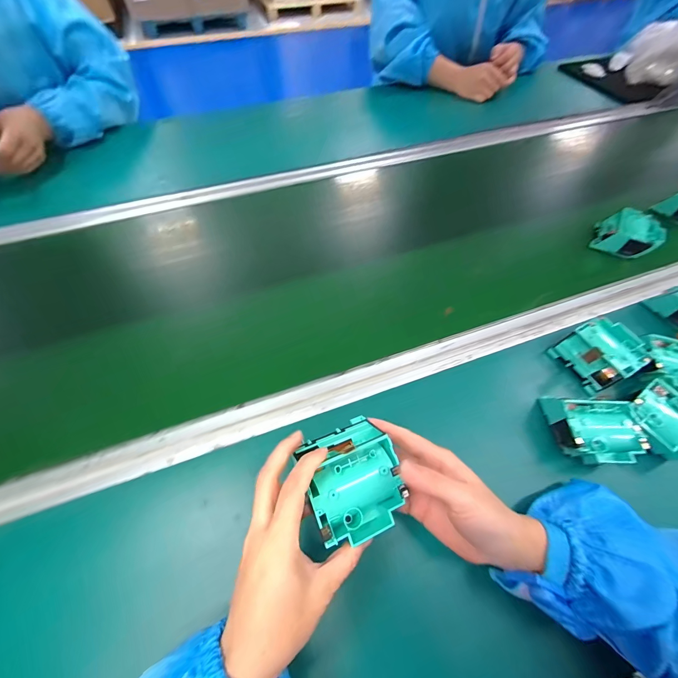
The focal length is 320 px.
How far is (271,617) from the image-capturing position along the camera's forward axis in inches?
7.38

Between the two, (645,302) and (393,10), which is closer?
(645,302)

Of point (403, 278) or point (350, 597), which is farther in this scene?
point (403, 278)

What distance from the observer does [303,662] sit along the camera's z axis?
29.0 centimetres

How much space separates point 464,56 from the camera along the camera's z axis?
2.808 ft

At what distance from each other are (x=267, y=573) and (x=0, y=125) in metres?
0.835

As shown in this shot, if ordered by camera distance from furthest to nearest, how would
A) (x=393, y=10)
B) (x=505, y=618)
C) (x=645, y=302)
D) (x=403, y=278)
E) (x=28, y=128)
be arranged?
(x=403, y=278)
(x=393, y=10)
(x=28, y=128)
(x=645, y=302)
(x=505, y=618)

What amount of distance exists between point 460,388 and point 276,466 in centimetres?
31.6

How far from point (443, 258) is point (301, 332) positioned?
1.016 metres

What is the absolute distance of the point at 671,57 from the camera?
0.831 meters

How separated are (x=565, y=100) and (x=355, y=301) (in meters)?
0.853

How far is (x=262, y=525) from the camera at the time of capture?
207 millimetres

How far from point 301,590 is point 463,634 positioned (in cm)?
24.8

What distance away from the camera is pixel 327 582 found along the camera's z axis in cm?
20.9

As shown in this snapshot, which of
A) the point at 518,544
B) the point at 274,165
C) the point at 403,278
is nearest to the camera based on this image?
the point at 518,544

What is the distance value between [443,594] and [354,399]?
0.231 meters

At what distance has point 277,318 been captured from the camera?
2.910 feet

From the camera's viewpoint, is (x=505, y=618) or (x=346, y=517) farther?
(x=505, y=618)

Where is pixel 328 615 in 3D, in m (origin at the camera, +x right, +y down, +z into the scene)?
(-0.010, 0.283, 0.321)

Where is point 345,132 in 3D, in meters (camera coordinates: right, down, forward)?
(0.019, -0.686, 1.046)

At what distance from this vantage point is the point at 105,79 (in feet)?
2.164

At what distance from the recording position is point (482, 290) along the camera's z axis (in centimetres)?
67.5

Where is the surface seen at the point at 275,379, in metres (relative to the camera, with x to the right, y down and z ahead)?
(-0.180, 0.111, 0.882)
